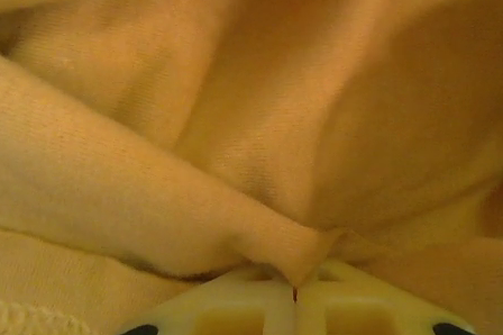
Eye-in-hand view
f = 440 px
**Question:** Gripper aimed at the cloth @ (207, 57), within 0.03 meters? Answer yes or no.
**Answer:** no

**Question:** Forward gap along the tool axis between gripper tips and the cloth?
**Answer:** ~0.015 meters

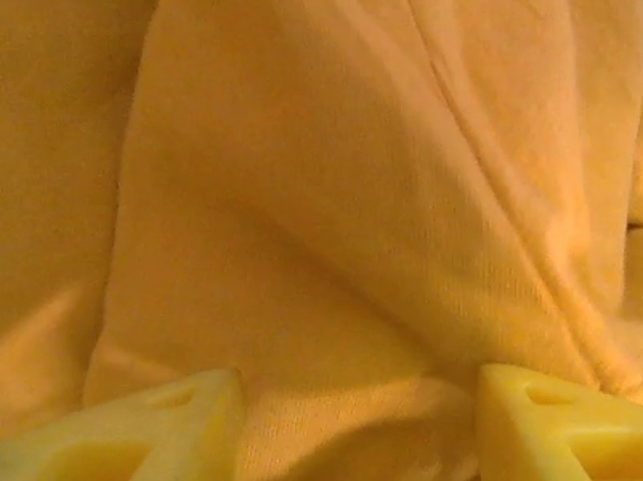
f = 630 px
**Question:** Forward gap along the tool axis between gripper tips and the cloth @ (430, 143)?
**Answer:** ~0.019 meters

